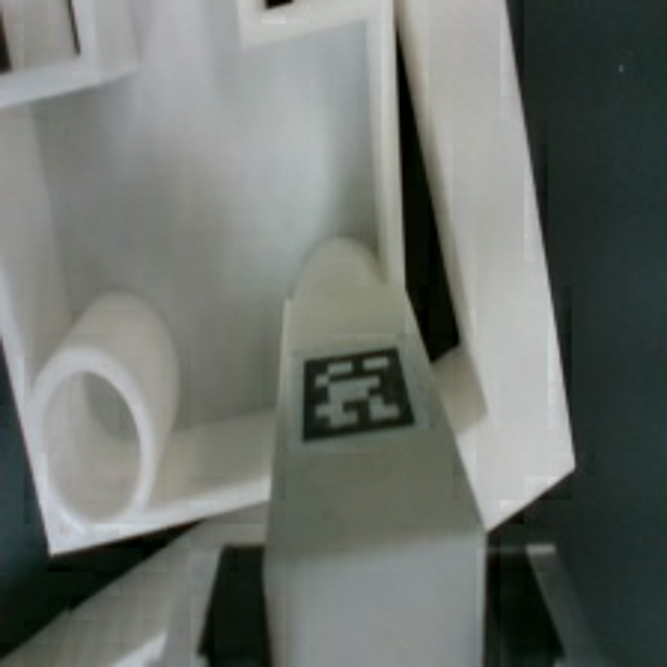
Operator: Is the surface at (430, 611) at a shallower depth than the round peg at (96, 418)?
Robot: Yes.
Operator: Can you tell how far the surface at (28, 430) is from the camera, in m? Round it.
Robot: 0.13 metres.
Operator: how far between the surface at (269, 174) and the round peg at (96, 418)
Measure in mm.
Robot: 70 millimetres.
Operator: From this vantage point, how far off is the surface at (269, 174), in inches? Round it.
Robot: 6 inches.
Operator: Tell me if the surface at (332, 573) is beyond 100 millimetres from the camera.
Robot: No.
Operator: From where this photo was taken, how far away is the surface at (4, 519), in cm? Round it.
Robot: 17 centimetres.
